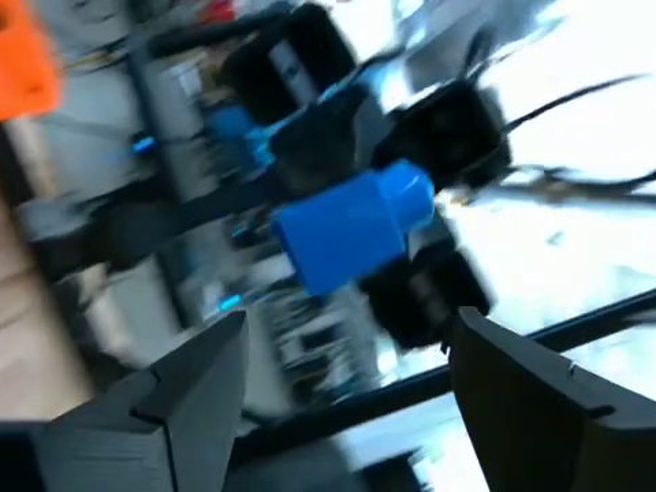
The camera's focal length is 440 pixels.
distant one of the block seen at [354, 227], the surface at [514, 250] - The surface at [514, 250].
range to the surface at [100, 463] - 4.3 centimetres.
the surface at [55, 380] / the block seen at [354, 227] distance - 56.2 centimetres.
